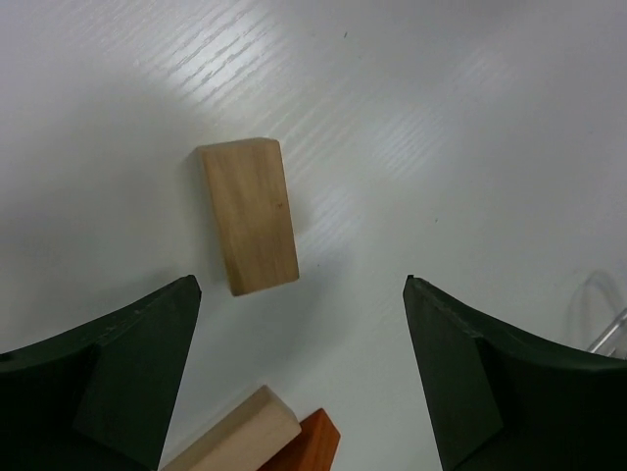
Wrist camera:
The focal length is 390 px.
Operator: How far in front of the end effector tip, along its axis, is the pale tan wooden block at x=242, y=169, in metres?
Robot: 0.029 m
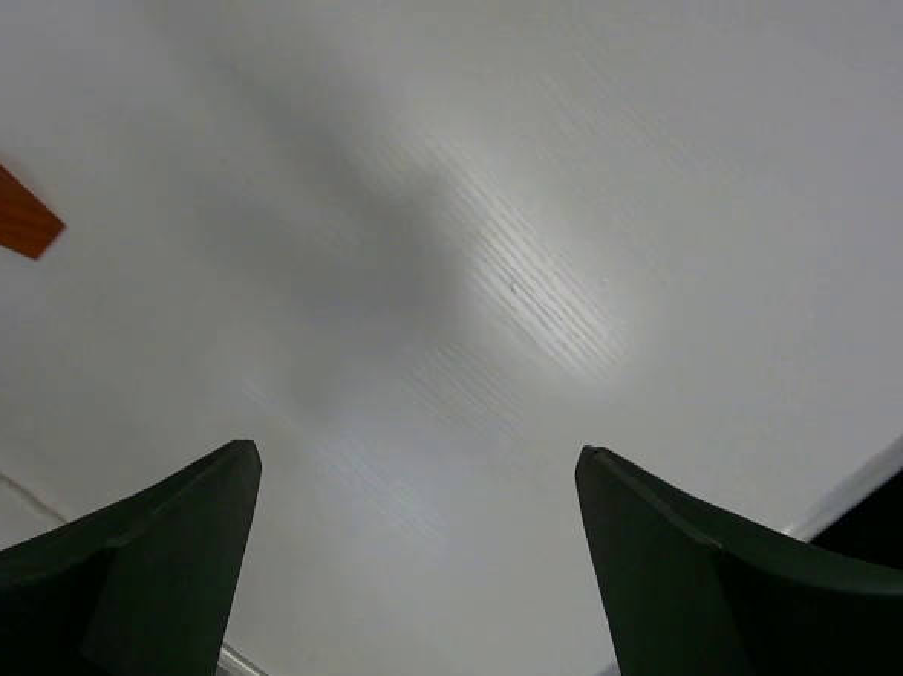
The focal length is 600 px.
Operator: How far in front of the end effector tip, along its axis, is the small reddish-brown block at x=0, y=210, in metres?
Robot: 0.195 m
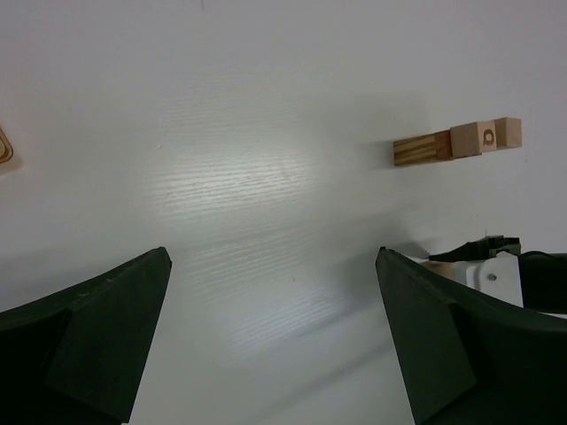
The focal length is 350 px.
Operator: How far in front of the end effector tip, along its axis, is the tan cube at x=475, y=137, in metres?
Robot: 0.184 m
